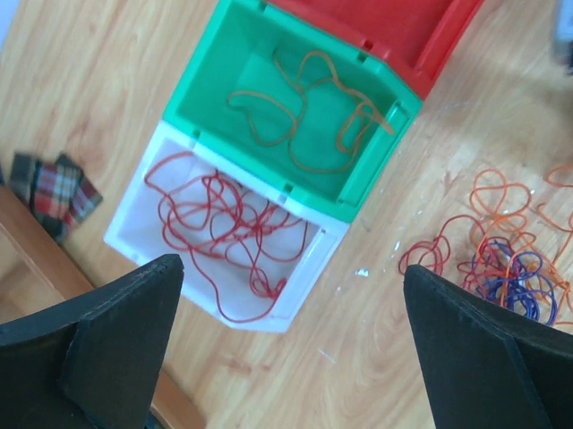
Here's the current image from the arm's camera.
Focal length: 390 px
The straight-line distance between the surface at (x=81, y=385) and the surface at (x=116, y=316) is 2 cm.
Of the surface at (x=81, y=385) and the surface at (x=470, y=83), the camera is closer to the surface at (x=81, y=385).
In this photo, of the surface at (x=116, y=316) and the surface at (x=258, y=206), the one closer to the camera is the surface at (x=116, y=316).
